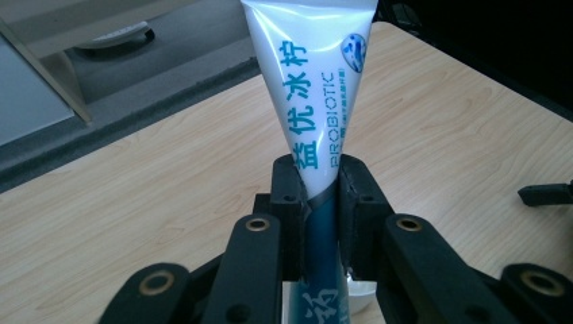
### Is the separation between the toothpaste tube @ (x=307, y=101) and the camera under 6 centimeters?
No.

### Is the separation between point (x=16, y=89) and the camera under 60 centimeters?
No.

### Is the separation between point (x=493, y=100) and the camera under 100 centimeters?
Yes.

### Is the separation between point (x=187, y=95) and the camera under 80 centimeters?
No.

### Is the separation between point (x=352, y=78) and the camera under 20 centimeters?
Yes.

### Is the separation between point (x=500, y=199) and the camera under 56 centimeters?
Yes.

